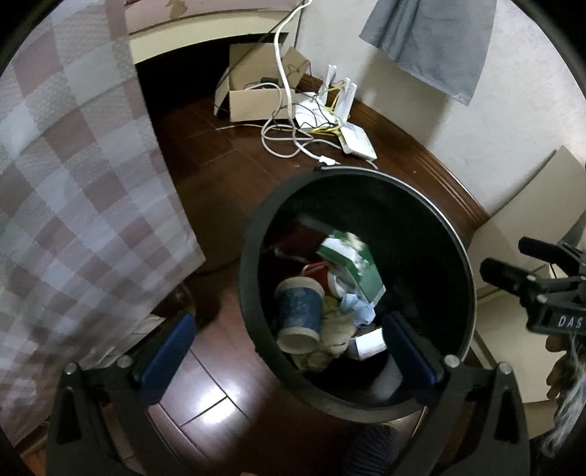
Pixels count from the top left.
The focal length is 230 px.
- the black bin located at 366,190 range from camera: 23.9 cm
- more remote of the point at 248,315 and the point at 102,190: the point at 248,315
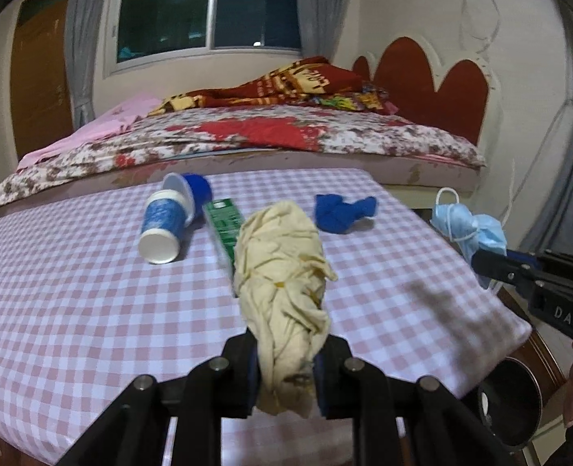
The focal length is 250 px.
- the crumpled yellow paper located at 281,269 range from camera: 10.9 cm
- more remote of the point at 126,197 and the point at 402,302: the point at 126,197
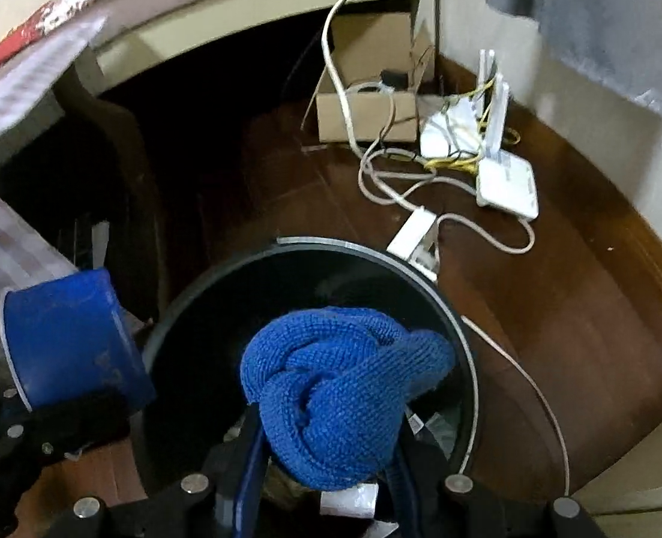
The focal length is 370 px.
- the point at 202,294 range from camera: 27.5 cm
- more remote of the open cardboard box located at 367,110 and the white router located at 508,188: the open cardboard box
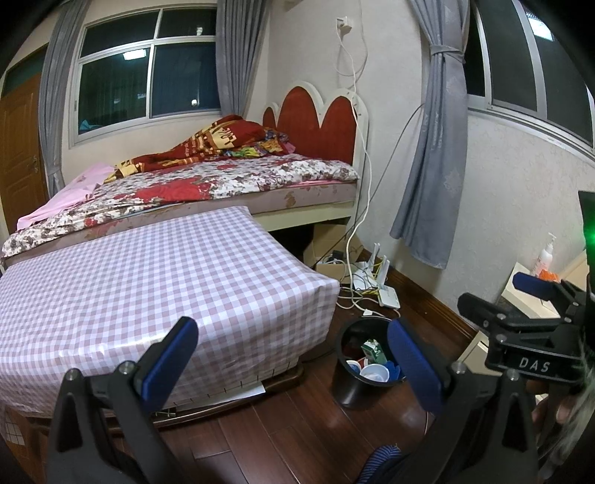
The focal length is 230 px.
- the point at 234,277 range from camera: 46.0 cm
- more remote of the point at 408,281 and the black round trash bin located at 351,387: the point at 408,281
